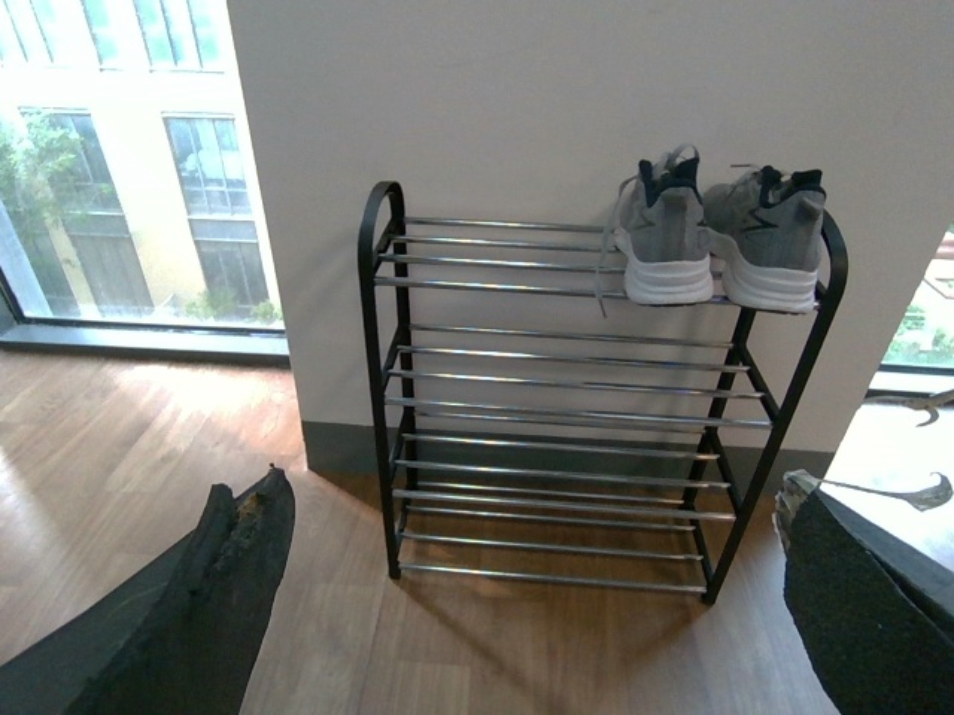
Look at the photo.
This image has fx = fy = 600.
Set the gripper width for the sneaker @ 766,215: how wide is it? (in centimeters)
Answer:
My estimate is 9.6 cm.
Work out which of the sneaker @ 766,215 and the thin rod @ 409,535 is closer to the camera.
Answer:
The sneaker, it seems.
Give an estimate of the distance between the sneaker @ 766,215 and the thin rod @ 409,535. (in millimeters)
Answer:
approx 661 mm
